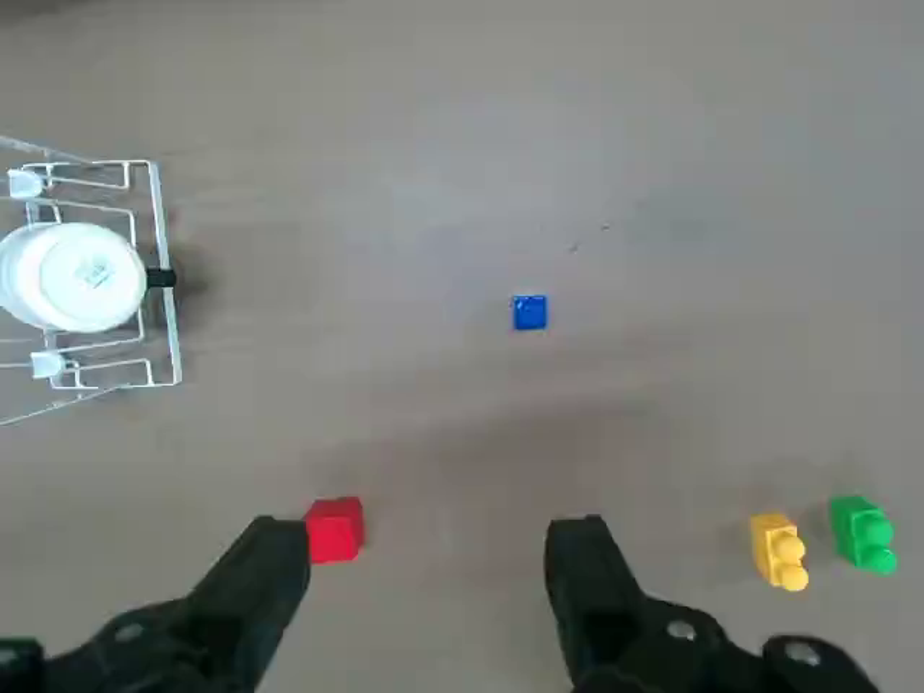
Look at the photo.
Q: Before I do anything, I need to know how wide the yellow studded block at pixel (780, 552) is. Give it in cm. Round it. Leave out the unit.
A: 5
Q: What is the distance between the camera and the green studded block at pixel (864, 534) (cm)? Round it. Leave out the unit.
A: 55
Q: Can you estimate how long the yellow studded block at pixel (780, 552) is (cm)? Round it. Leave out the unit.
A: 7
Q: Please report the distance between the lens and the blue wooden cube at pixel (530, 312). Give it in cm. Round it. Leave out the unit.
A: 54
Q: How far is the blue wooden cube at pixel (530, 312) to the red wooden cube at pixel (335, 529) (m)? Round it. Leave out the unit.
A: 0.28
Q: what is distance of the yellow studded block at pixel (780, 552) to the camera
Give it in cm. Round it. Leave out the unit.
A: 55
